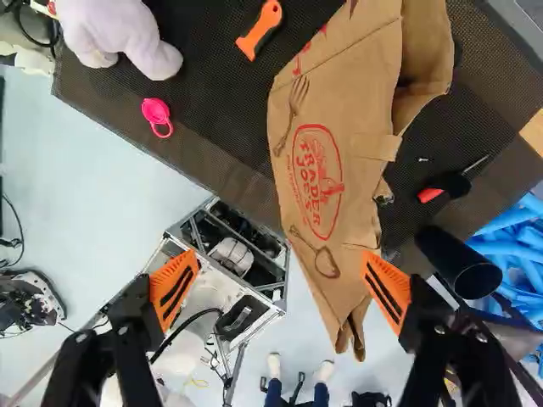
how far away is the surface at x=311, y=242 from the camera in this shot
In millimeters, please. 367 millimeters
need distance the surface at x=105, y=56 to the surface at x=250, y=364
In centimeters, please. 226.9 centimeters
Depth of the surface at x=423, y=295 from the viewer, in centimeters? 11.7 centimeters
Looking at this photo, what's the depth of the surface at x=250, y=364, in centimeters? 186.1 centimeters
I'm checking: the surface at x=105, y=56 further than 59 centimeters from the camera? no
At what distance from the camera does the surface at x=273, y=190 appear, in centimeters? 52.4 centimeters
